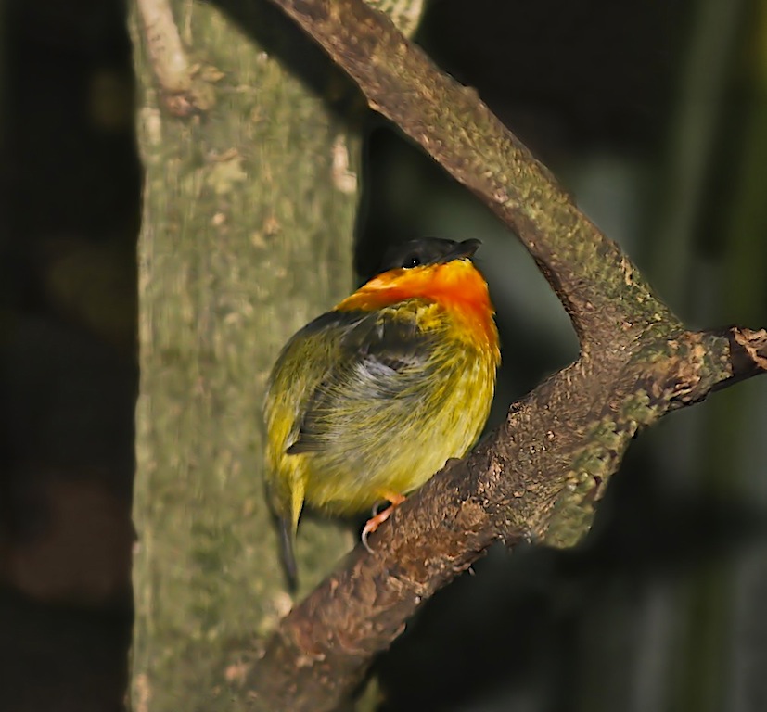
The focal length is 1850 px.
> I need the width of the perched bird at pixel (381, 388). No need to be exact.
5 centimetres
